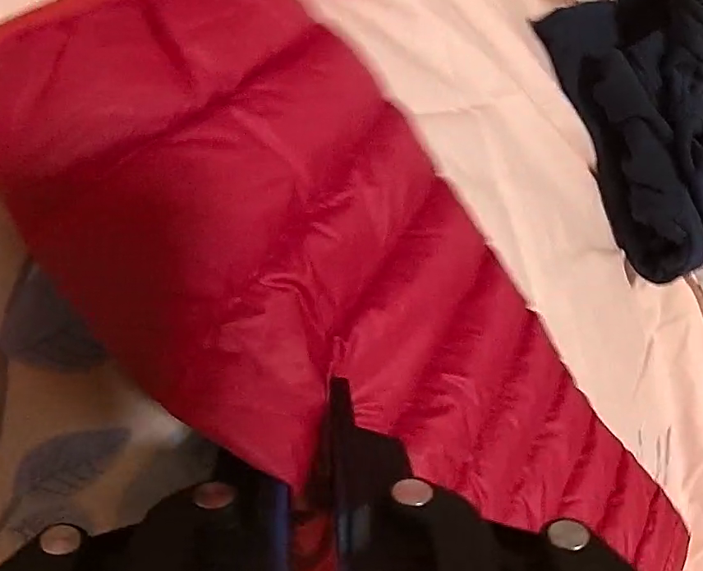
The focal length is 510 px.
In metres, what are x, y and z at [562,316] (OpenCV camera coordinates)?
(0.134, 0.020, 0.302)

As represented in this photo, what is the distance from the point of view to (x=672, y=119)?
38.3cm

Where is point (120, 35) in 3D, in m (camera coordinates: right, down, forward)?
(-0.059, -0.064, 0.109)

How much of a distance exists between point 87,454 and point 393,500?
0.209 feet

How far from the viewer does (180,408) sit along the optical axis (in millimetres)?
95

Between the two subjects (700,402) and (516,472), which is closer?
(516,472)

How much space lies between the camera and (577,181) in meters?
0.402

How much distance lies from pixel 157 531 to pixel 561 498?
0.184 m

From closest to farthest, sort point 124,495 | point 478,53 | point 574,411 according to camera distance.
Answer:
point 124,495
point 574,411
point 478,53

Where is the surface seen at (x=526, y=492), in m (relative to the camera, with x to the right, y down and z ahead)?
(0.069, 0.080, 0.178)

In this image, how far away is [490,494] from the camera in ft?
0.526

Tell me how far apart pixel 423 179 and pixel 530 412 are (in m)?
0.102

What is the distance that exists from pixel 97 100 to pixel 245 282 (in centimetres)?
5.6

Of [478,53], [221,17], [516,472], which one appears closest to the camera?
[221,17]

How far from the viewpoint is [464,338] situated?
0.172 m

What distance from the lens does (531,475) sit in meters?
0.183

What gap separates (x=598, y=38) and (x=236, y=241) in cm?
47.8

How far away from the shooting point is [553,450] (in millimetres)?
198

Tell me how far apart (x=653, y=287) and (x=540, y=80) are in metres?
0.317

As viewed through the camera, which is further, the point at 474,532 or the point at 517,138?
the point at 517,138

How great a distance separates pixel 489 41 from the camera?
1.110 feet

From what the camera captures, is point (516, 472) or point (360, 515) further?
point (516, 472)

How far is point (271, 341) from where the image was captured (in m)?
0.111
